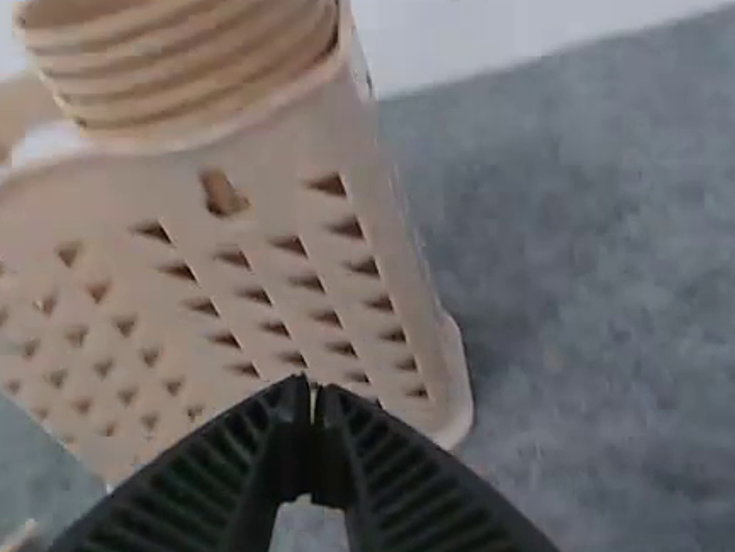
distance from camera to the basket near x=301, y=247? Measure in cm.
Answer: 20.7
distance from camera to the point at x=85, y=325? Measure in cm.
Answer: 22.4
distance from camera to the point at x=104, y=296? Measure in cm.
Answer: 21.6
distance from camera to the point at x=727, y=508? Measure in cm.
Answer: 23.3
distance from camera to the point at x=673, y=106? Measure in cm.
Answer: 37.1
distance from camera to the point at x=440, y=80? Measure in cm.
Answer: 46.3
